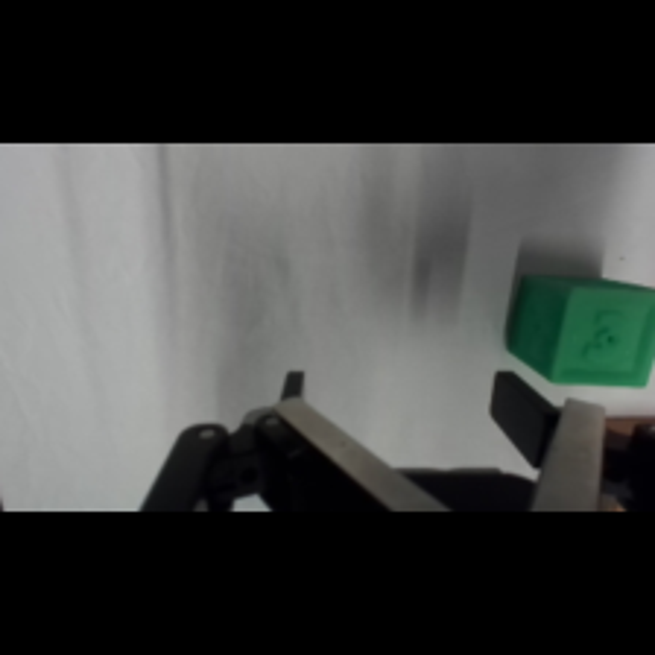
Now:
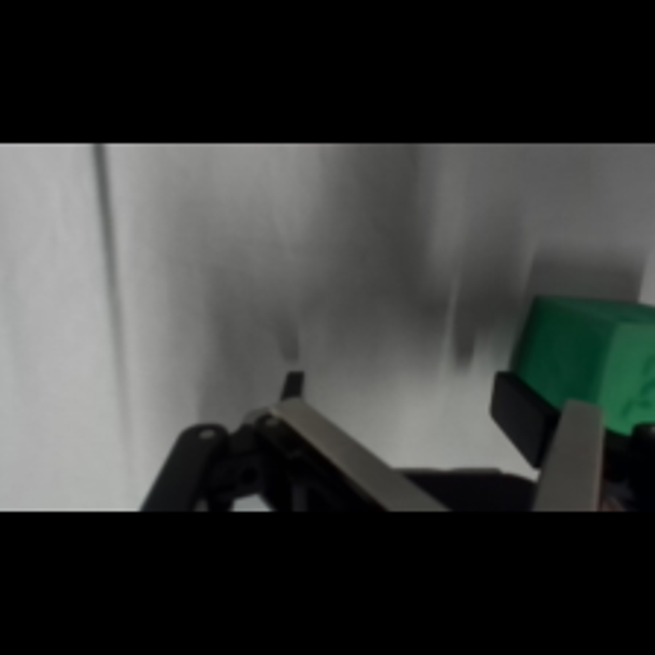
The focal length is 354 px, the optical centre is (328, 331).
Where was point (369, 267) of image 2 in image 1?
[397, 258]
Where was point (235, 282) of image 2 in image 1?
[299, 272]
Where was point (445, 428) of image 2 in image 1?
[457, 380]
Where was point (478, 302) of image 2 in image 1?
[478, 282]
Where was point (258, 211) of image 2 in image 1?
[316, 221]
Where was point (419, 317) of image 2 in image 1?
[434, 294]
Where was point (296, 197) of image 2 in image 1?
[343, 210]
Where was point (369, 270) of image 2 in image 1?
[397, 260]
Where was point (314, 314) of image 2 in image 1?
[356, 294]
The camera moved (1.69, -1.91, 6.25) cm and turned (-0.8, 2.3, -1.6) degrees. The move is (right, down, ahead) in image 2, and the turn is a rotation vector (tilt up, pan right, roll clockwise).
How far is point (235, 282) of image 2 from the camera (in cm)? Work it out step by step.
In image 1: (299, 272)
Lens distortion: small
Corrected for the turn = (299, 272) rotated by (0.8, -2.3, 1.6) degrees = (286, 266)
Shift in x = 286 − 235 = 51 px
Pixels from centre = 286 − 328 = -42 px
Depth = (focal length × move right − pixels from centre × move ahead) / shift = (354 × 1.69 − (-42) × 6.25) / 51 = (598.26 − (-262.5)) / 51 = 860.76 / 51 = 16.9 cm
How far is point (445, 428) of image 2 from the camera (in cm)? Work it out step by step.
In image 1: (457, 380)
Lens distortion: small
Corrected for the turn = (457, 380) rotated by (0.8, -2.3, 1.6) degrees = (440, 378)
Shift in y = 378 − 428 = -50 px
Pixels from centre = 378 − 331 = 47 px
Depth = (focal length × move down − pixels from centre × move ahead) / shift = (354 × (-1.91) − 47 × 6.25) / (-50) = (-676.14 − 293.75) / (-50) = -969.89 / (-50) = 19.4 cm
